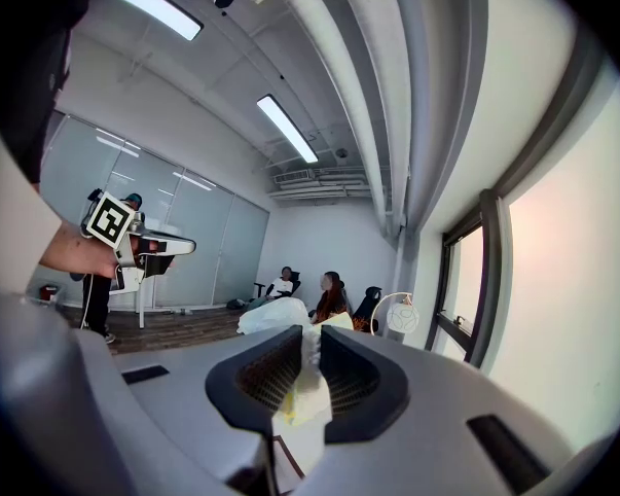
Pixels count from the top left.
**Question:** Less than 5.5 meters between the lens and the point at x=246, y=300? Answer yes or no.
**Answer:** yes

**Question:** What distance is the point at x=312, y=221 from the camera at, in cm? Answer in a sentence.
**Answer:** The point at x=312, y=221 is at a depth of 347.7 centimeters.

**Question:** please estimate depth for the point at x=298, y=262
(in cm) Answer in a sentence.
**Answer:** From the lens, the point at x=298, y=262 is about 340.7 centimeters away.

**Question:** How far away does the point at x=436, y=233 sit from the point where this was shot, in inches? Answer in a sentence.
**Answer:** Seen from the camera, the point at x=436, y=233 lies at a depth of 55.4 inches.

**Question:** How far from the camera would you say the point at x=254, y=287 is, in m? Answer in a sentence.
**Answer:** The point at x=254, y=287 lies at roughly 3.694 meters from the camera.

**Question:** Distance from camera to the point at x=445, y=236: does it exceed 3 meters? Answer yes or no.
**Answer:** no

